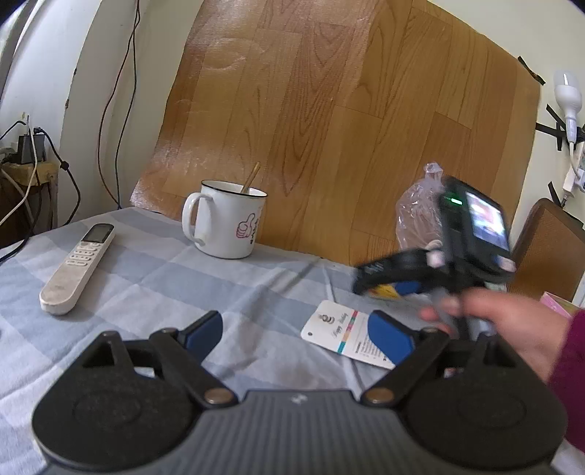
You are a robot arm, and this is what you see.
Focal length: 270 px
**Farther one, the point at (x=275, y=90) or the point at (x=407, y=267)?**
The point at (x=275, y=90).

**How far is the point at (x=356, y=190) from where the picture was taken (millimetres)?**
Approx. 471 millimetres.

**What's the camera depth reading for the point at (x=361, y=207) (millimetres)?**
Approx. 479 millimetres.

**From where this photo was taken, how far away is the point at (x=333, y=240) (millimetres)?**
Approx. 479 millimetres.

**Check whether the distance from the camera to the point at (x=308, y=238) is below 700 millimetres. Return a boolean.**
True

